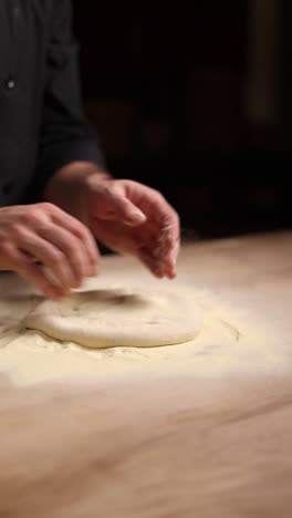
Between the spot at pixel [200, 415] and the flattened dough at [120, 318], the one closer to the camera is the spot at pixel [200, 415].
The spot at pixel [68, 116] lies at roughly 2.08 m from the camera.
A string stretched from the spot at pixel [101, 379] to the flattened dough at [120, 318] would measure 0.15 m.
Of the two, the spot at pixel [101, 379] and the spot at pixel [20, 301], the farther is the spot at pixel [20, 301].
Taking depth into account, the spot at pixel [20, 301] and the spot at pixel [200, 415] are 0.41 m apart.
